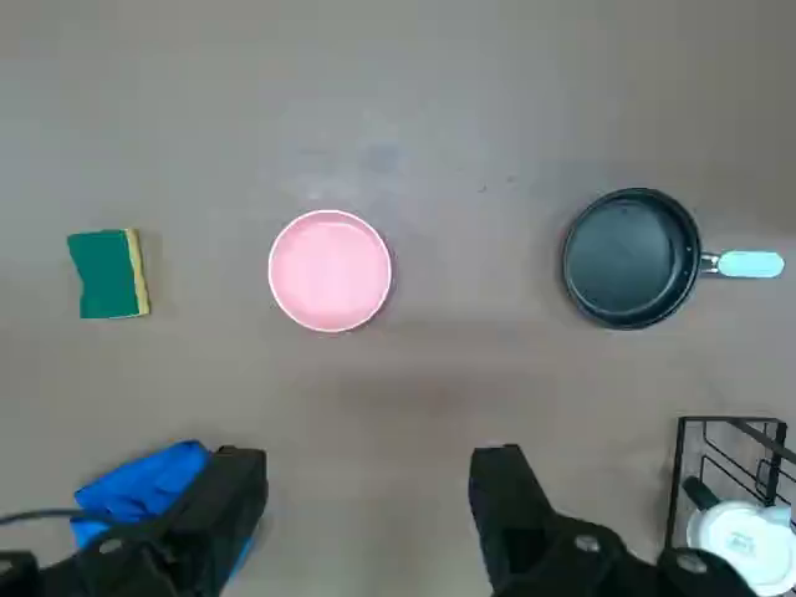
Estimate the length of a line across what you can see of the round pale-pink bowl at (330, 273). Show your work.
Physical span: about 13.6 cm
Edges: (330, 210), (330, 332)
Apparent span = 332 - 210 = 122 px
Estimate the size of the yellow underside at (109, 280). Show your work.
Physical span: about 10.2 cm
Edges: (102, 230), (115, 318)
Apparent span = sqrt((115 - 102)^2 + (318 - 230)^2) = 89 px
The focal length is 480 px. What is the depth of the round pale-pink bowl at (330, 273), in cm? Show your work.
Distance from the camera = focal length * physical span / apparent span = 480 * 13.6 / 122 = 53.5 cm
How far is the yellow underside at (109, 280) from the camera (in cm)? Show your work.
Distance from the camera = focal length * physical span / apparent span = 480 * 10.2 / 89 = 55.0 cm
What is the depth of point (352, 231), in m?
0.549
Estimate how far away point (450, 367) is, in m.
0.599
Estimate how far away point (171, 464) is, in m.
0.595
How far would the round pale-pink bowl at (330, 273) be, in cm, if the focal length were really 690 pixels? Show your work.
Distance from the camera = focal length * physical span / apparent span = 690 * 13.6 / 122 = 76.9 cm
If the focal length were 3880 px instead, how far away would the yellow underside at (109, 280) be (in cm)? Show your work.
Distance from the camera = focal length * physical span / apparent span = 3880 * 10.2 / 89 = 444.7 cm
